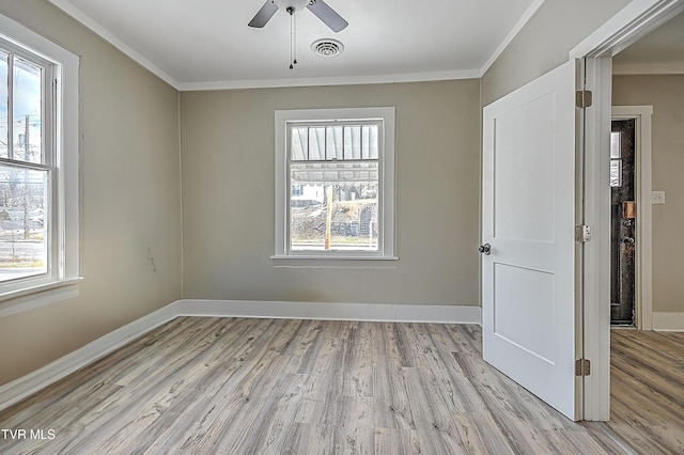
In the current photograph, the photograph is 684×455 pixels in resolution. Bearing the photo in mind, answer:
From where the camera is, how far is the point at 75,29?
2.46m

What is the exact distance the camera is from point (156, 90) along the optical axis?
3.41 m

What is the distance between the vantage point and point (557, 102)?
1945 millimetres

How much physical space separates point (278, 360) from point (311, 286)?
1.15 m

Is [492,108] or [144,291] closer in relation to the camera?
[492,108]

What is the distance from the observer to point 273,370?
2.47m

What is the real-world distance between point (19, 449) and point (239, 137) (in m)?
3.00

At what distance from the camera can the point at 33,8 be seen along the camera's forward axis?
2148 millimetres

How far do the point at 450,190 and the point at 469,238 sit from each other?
55cm

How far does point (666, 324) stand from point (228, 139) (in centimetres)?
490

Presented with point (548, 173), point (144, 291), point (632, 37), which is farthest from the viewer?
point (144, 291)

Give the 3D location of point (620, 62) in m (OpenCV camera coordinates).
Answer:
(2.71, -1.61, 3.25)

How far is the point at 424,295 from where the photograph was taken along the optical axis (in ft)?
11.8

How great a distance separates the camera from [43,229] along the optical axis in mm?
2305

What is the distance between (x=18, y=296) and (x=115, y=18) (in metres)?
2.11

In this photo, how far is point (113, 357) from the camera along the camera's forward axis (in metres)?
2.67

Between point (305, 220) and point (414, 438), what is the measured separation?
2.47 meters

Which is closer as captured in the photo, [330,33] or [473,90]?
[330,33]

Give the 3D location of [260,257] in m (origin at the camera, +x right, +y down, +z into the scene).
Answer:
(-0.92, 0.34, 3.74)

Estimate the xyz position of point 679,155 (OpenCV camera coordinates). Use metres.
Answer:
(3.30, -0.71, 3.27)

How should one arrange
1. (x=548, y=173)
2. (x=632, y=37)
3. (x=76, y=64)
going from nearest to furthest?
(x=632, y=37)
(x=548, y=173)
(x=76, y=64)

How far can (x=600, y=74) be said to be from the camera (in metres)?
1.82

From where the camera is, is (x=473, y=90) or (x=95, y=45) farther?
(x=473, y=90)
